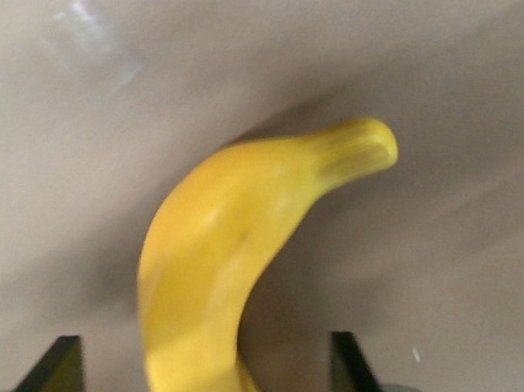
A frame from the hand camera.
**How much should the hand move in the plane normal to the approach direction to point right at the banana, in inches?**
right 0.2 in, then up 1.9 in

